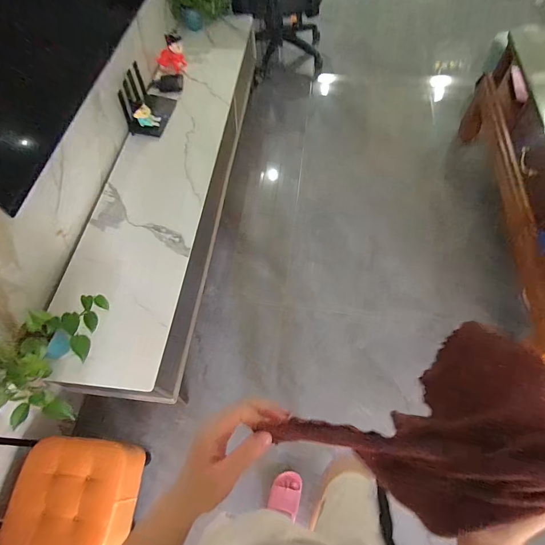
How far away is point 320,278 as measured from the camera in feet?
5.263

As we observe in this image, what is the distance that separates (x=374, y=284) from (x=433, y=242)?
359mm

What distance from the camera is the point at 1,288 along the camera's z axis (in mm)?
957

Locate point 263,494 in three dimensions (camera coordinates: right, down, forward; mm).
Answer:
(-31, 741, 1142)

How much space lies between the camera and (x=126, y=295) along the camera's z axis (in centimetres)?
105.7

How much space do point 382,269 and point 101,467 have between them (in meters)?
1.330

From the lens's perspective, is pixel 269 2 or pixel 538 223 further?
pixel 269 2

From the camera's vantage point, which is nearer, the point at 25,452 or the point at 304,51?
the point at 25,452

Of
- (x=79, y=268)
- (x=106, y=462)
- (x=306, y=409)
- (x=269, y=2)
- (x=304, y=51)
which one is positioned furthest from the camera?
(x=304, y=51)

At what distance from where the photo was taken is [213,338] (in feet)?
4.709

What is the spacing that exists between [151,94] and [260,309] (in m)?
1.153

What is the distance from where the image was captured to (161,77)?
5.310 ft

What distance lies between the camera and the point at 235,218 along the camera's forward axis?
1866 mm

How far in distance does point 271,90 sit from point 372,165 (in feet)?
2.886

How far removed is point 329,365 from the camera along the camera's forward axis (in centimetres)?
143.2

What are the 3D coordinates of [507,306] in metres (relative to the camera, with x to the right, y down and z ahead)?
(0.924, 0.134, 1.349)

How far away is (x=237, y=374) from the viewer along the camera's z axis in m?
1.332

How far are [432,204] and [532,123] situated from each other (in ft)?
1.603

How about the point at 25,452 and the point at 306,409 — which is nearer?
the point at 25,452

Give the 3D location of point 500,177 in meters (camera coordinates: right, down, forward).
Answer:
(0.991, -0.411, 1.489)

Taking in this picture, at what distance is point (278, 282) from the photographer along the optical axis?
5.125 ft

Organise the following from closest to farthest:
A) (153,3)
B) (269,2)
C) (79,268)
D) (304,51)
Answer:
(79,268) < (153,3) < (269,2) < (304,51)

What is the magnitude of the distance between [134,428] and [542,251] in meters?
1.671
